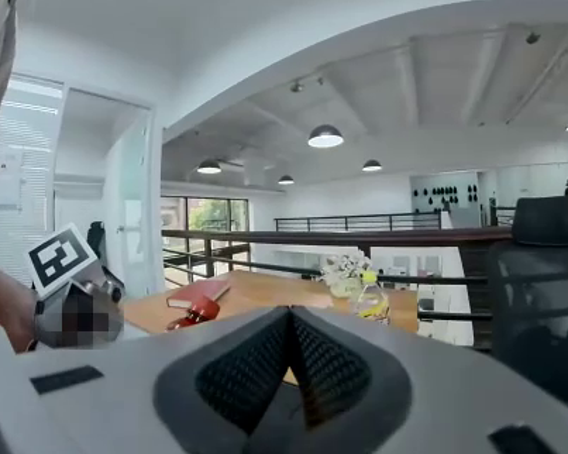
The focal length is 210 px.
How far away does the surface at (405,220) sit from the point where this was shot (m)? 5.424m.
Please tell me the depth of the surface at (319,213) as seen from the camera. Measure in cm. 667.8cm.
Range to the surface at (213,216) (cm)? 622.2cm.
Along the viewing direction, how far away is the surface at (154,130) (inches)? 75.9in.
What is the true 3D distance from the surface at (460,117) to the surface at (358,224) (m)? 3.905m.
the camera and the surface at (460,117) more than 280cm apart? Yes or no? Yes.
